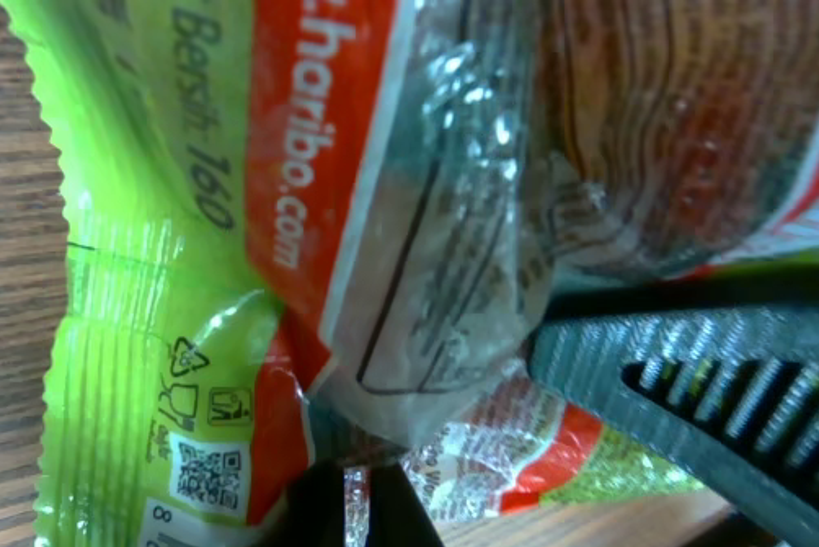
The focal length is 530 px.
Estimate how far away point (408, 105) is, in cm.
6.5
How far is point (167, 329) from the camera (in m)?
0.079
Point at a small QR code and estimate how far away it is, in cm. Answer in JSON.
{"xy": [212, 464], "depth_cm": 7.9}
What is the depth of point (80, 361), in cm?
8.2
